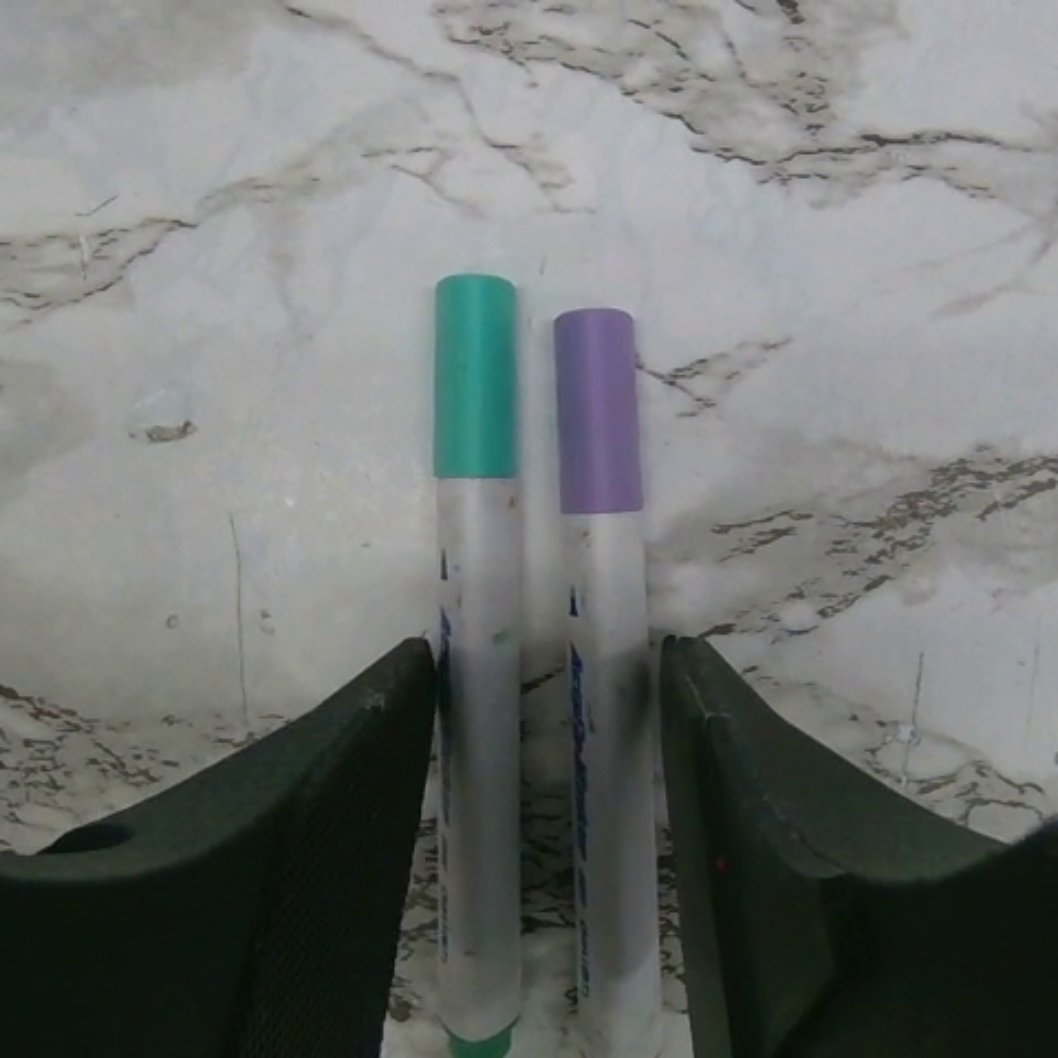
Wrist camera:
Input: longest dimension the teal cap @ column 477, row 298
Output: 3.1 cm, roughly.
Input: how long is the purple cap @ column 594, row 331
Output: My estimate is 3.1 cm.
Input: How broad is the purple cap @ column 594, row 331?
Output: Best guess: 1.2 cm.
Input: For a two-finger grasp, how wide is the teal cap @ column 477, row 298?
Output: Close to 1.2 cm.
